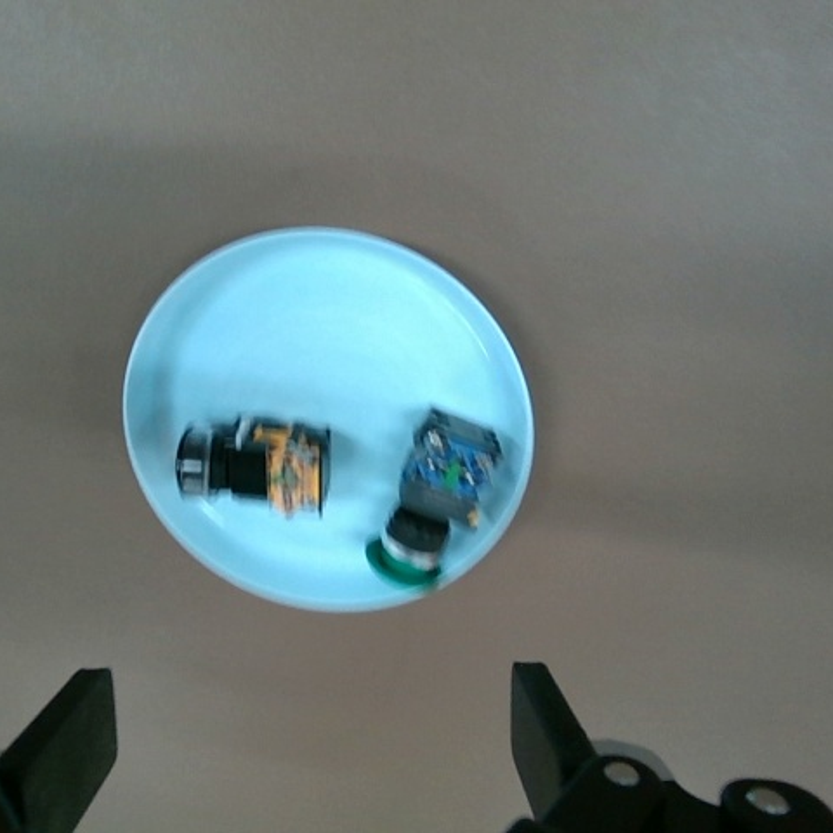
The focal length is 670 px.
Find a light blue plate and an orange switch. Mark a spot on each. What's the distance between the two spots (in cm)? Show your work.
Light blue plate: pixel (301, 313), depth ≈ 29.6 cm
Orange switch: pixel (261, 465), depth ≈ 29.7 cm
Difference across the image ≈ 6.9 cm
Depth difference = 29.7 - 29.6 = 0.1 cm
Straight-line distance = √(difference across the image² + depth difference²) = √(6.9² + 0.1²) = 6.9 cm
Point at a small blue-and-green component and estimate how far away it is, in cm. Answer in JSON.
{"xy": [443, 488], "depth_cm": 29.2}
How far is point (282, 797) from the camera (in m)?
0.419
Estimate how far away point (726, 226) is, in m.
0.265
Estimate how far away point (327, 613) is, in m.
0.360
